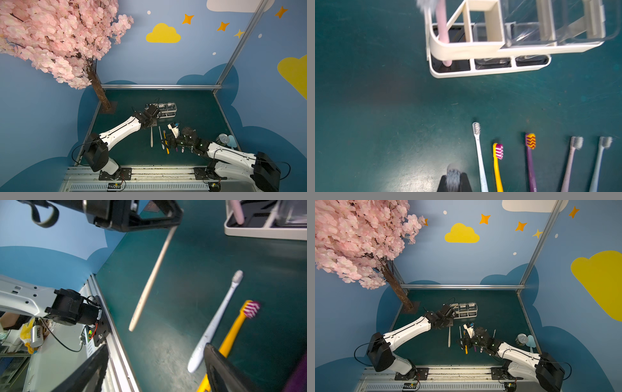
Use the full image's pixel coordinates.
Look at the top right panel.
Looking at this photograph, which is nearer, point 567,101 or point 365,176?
point 365,176

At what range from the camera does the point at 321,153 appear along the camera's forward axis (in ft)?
0.546

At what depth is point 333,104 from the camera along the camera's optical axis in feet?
0.577

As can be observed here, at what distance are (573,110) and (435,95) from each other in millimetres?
283

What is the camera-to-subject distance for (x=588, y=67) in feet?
1.053

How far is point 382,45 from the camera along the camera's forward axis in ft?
0.667

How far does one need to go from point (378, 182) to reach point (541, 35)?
0.305m

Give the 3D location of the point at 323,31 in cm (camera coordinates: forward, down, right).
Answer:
(18.0, -9.3, -22.2)

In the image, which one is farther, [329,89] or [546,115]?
[546,115]

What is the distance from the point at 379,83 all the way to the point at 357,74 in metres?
0.035

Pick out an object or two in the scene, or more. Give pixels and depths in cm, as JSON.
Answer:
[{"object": "toothbrush holder", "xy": [466, 48], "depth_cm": 13.1}]

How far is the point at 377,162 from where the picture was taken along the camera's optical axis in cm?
18.7

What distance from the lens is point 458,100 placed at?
0.233 m

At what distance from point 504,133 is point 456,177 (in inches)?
7.29

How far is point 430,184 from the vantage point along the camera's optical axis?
20.8cm

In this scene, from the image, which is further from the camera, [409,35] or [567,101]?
[567,101]

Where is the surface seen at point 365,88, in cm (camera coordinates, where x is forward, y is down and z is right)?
(19.1, -1.0, -16.3)

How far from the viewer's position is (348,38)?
7.45 inches
